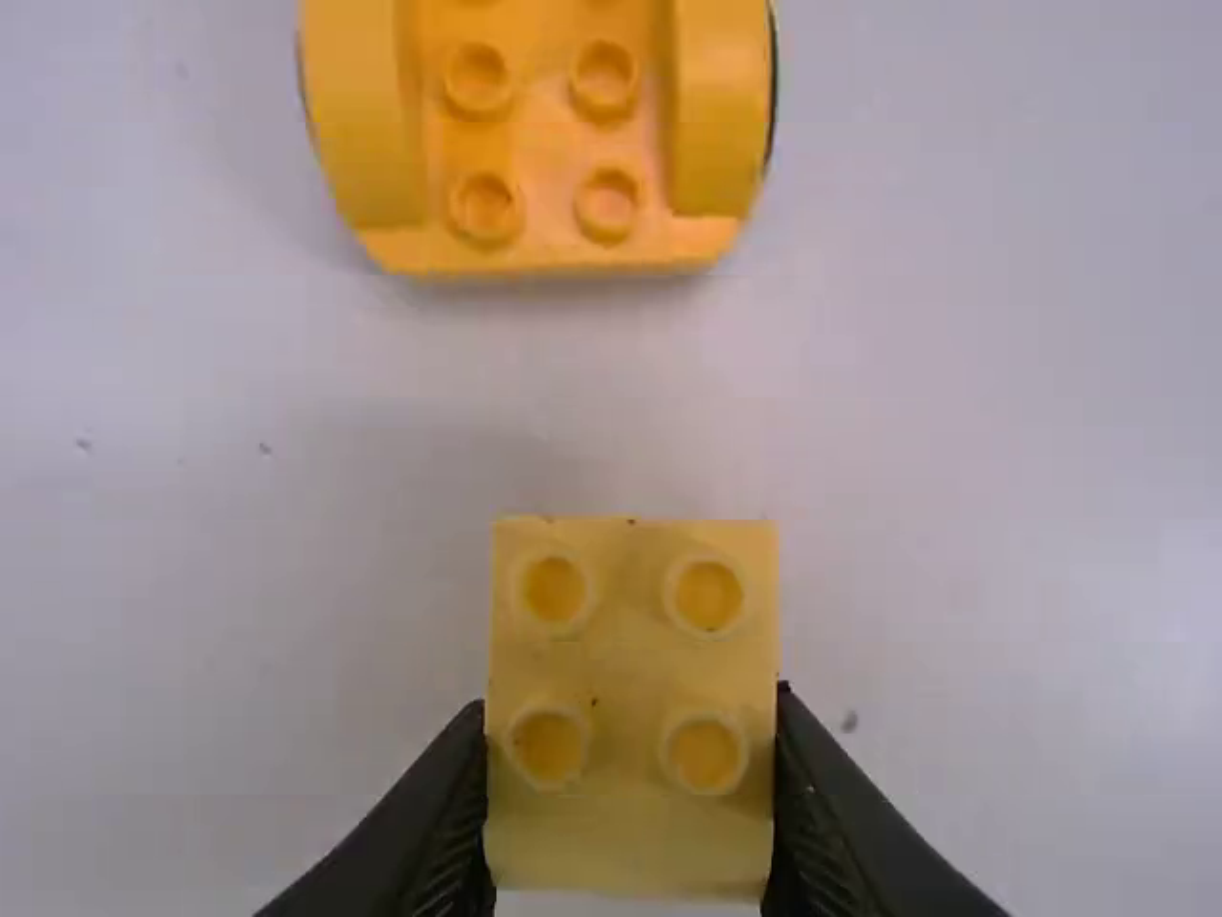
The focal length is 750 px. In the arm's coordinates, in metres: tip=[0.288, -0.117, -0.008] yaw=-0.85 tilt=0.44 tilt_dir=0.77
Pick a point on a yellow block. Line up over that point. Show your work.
Yellow block: at (631, 709)
Going straight down, the gripper lands at: (631, 736)
Error right in the image ≈ 0.000 m
Error up in the image ≈ 0.007 m
Image right, in the arm's axes = (cos(yaw), sin(yaw)) = (cos(-0.85), sin(-0.85)) = (0.660, -0.751)
Image up, in the arm's axes = (-sin(yaw), cos(yaw)) = (0.751, 0.660)
Move = error right × image right + error up × image up = 0.000 × (0.660, -0.751) + 0.007 × (0.751, 0.660) = (0.005, 0.005) m
New position = tip + move = (0.288, -0.117) + (0.005, 0.005) = (0.293, -0.112) m
Distance to move = √(0.005² + 0.005²) = 0.007 m
Lined up already (within 0.02 m)? 0.007 < 0.02, so yes
